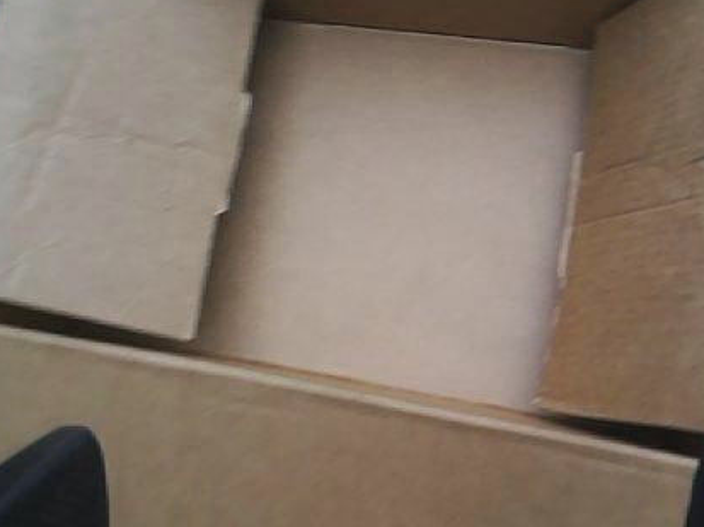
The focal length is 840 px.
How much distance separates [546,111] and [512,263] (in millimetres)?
76

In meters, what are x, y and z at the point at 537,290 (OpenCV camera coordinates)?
(0.085, 0.012, 0.380)

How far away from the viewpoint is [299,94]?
0.425 meters

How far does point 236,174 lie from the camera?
0.423 meters

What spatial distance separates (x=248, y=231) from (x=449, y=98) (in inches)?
4.63

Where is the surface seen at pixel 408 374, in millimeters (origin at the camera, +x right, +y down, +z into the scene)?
(26, 51, 383)

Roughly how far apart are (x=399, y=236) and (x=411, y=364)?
6.1cm

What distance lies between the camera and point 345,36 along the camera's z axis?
0.428m

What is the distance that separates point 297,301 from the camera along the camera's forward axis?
401 mm

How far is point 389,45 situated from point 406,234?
0.098 metres

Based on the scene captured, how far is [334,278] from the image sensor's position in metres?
0.400

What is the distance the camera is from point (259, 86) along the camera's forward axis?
43.1 cm

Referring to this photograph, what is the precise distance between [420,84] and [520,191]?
7.4 cm

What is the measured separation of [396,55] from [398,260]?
104mm

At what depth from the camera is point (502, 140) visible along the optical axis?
39.9cm

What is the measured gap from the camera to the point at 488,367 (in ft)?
1.234

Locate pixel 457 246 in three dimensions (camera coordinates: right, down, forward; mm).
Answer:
(49, -8, 392)

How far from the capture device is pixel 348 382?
1.232 feet
